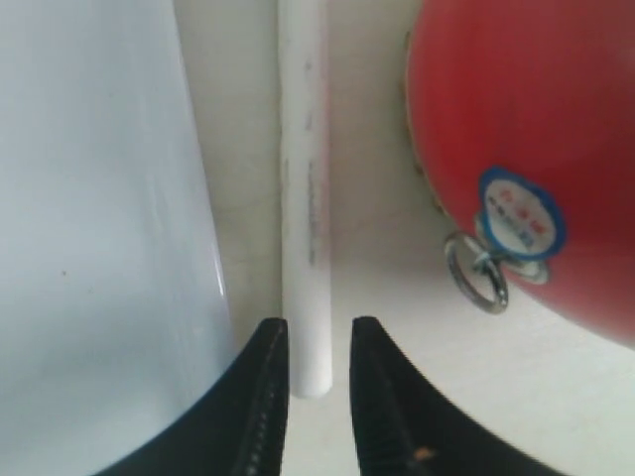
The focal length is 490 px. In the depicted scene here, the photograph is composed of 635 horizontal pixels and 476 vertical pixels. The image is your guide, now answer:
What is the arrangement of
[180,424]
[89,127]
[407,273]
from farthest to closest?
[407,273], [89,127], [180,424]

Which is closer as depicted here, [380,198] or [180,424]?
[180,424]

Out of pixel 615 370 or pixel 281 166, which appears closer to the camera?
pixel 281 166

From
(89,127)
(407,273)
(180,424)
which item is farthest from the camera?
(407,273)

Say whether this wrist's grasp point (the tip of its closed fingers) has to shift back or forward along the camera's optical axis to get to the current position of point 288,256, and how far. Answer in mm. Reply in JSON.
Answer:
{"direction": "forward", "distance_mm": 21}

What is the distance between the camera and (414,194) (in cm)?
15.1

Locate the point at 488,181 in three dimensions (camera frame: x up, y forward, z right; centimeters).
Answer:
(0.7, 9.6, 3.4)

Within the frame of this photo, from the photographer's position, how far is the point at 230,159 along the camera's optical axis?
13.8 cm

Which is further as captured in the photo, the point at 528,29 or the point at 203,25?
the point at 203,25

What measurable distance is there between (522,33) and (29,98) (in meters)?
0.12

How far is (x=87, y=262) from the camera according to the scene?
0.427ft

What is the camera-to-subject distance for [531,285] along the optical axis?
0.11m

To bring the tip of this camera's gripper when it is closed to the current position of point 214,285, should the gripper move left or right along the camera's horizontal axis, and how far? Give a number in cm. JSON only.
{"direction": "left", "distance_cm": 3.0}

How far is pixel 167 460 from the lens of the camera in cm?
6.3

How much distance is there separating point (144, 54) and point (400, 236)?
89 millimetres

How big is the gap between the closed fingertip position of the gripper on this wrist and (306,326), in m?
0.03

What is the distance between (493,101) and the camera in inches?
3.54

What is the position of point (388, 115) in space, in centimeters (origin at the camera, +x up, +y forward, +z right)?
(3.1, 14.7, 2.2)

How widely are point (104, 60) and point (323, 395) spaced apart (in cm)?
11.3

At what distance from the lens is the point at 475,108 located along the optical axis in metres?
0.10

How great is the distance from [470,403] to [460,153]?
0.308ft

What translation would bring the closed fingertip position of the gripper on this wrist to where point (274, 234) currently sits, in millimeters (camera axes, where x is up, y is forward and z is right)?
(29, 21, -14)

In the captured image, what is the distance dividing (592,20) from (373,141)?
7.9cm

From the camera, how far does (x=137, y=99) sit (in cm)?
13.1

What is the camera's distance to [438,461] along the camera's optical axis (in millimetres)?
63

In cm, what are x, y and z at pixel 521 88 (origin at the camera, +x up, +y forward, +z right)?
(2.2, 8.3, 3.5)

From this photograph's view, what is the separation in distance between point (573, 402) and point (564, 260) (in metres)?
0.10
